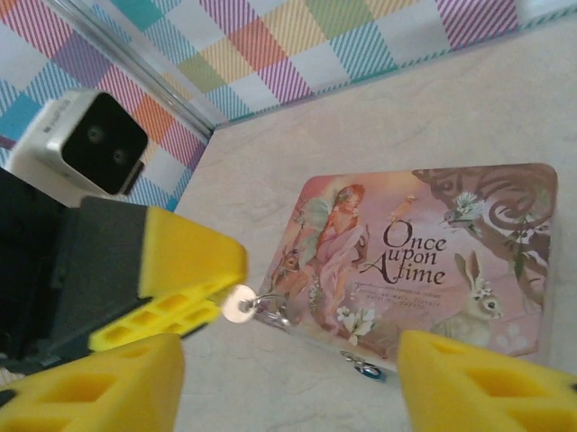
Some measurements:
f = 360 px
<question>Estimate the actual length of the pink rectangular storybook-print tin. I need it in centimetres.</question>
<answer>24.7</answer>
